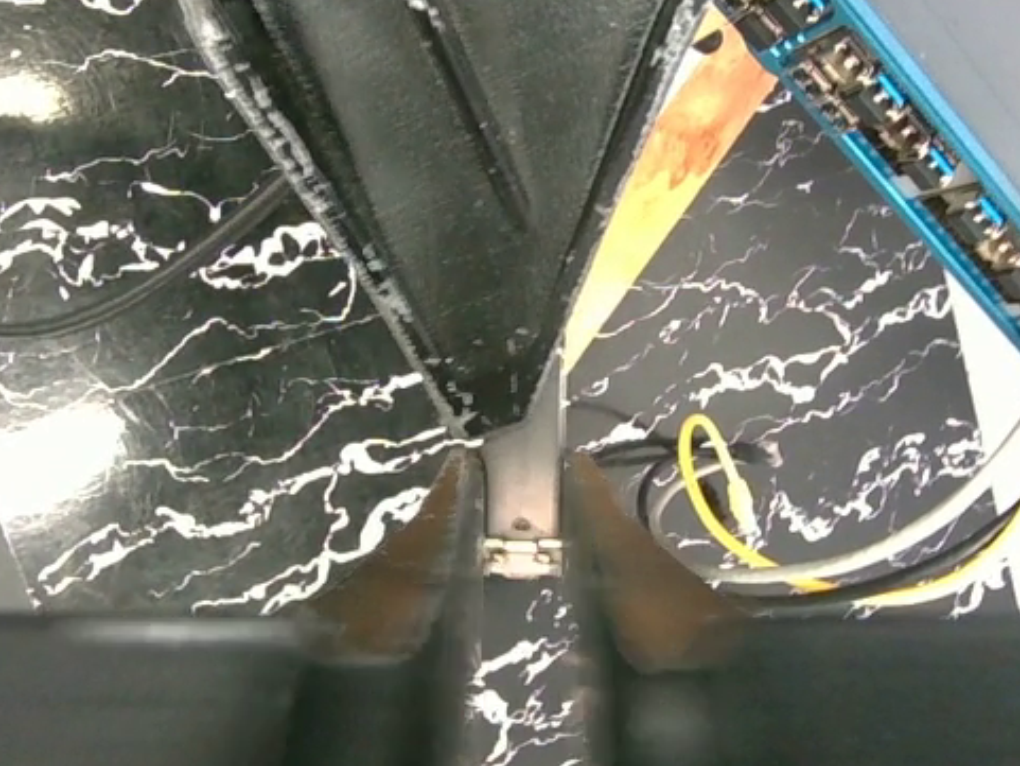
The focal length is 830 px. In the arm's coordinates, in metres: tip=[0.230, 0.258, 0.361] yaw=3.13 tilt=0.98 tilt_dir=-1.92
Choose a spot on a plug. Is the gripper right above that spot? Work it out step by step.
Plug: at (520, 506)
Going straight down, the gripper lands at: (522, 463)
Gap right in the image: about -0.004 m
Gap up in the image: about -0.006 m
Image right, in the arm's axes = (cos(yaw), sin(yaw)) = (cos(3.13), sin(3.13)) = (-1.000, 0.012)
Image up, in the arm's axes = (-sin(yaw), cos(yaw)) = (-0.012, -1.000)
Move = gap right * image right + gap up * image up = -0.004 * (-1.000, 0.012) + (-0.006) * (-0.012, -1.000) = (0.004, 0.006) m
Goal = tip + move = (0.230, 0.258) + (0.004, 0.006) = (0.234, 0.264) m
Length of the move = sqrt(0.004^2 + 0.006^2) = 0.007 m
Lined up (within 0.02 m)? 0.007 < 0.02, so yes
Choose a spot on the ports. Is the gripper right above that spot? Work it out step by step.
Ports: at (842, 81)
Going straight down, the gripper lands at: (522, 463)
Gap right in the image: about 0.129 m
Gap up in the image: about 0.104 m
Image right, in the arm's axes = (cos(yaw), sin(yaw)) = (cos(3.13), sin(3.13)) = (-1.000, 0.012)
Image up, in the arm's axes = (-sin(yaw), cos(yaw)) = (-0.012, -1.000)
Move = gap right * image right + gap up * image up = 0.129 * (-1.000, 0.012) + 0.104 * (-0.012, -1.000) = (-0.130, -0.102) m
Goal = tip + move = (0.230, 0.258) + (-0.130, -0.102) = (0.100, 0.156) m
Length of the move = sqrt((-0.130)^2 + (-0.102)^2) = 0.165 m
Lined up (within 0.02 m)? 0.165 >= 0.02, so no
